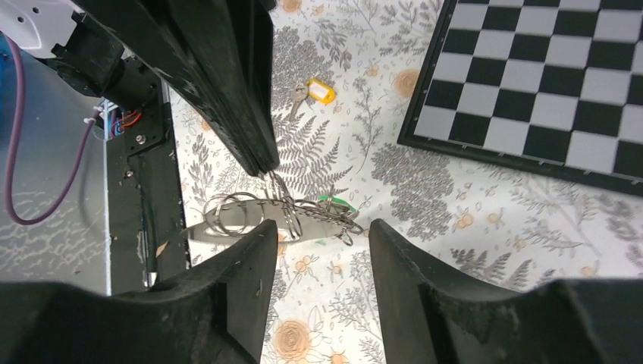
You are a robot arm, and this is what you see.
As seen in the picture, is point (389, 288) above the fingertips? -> No.
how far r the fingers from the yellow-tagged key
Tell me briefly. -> roughly 314 millimeters
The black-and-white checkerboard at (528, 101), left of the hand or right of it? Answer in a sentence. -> I'm going with right.
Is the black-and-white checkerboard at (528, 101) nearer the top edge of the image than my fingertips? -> Yes.
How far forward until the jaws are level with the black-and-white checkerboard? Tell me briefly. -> 197 millimeters ahead.
